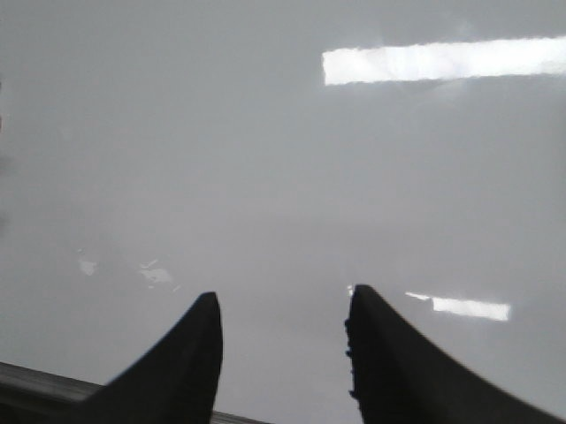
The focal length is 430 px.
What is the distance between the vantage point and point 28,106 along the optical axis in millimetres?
496

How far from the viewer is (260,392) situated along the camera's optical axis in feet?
1.362

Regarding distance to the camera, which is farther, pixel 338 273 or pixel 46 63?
pixel 46 63

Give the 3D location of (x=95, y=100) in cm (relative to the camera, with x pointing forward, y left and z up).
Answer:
(47.6, 20.8, 11.2)

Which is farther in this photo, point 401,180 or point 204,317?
point 401,180

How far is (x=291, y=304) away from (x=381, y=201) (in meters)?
0.130

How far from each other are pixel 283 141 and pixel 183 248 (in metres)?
0.149

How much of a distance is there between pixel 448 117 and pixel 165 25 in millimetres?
305

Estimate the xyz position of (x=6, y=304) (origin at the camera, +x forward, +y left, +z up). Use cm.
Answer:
(47.3, 30.3, -11.0)

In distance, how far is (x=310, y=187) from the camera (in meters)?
0.419

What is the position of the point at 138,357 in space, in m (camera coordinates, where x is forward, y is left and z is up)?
(0.439, 0.149, -0.156)

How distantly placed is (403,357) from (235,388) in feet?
1.237

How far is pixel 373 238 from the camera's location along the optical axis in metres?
0.406

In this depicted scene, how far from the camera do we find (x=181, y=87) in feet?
1.487

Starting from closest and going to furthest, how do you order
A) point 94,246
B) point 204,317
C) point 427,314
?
point 204,317, point 427,314, point 94,246

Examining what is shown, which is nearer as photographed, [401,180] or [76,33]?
[401,180]

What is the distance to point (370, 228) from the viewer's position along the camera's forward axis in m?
0.407

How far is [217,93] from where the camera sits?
44.4 cm

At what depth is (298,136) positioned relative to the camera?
16.69 inches

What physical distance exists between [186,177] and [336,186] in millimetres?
155

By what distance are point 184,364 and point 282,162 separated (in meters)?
0.354

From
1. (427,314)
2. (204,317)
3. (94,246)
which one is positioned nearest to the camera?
(204,317)

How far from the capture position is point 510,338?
380mm
